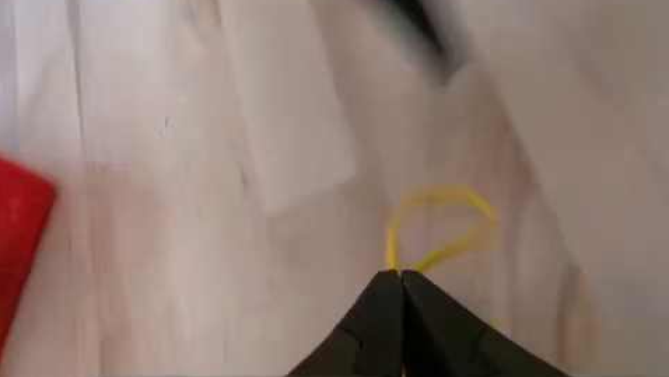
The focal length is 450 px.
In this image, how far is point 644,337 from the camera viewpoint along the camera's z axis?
0.357 feet

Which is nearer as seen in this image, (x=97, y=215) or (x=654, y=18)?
(x=654, y=18)

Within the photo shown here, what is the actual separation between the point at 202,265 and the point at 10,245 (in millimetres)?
102

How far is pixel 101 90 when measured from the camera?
23.3 centimetres

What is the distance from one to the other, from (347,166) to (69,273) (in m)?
0.144

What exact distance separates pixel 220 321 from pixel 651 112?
0.508ft

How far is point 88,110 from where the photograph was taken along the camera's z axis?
0.766 feet

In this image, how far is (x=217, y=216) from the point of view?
7.11 inches

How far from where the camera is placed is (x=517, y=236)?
129 millimetres

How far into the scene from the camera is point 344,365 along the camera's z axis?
0.201 feet

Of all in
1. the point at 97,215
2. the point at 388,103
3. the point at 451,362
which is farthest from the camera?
the point at 97,215

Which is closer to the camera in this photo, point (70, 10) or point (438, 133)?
point (438, 133)

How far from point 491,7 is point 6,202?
0.214 meters

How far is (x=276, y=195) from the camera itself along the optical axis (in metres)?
0.170

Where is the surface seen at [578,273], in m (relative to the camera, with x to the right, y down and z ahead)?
(0.067, 0.023, 0.119)

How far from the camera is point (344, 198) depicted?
15.7 centimetres

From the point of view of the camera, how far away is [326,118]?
168mm

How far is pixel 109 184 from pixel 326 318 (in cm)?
12.8

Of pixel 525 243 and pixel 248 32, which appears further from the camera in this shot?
pixel 248 32

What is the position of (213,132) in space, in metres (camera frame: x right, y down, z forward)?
(-0.050, -0.023, 0.192)

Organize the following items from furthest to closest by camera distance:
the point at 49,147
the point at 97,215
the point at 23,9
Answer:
the point at 23,9
the point at 49,147
the point at 97,215

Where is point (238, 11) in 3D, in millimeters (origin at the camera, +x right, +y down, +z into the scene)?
(-41, -76, 203)
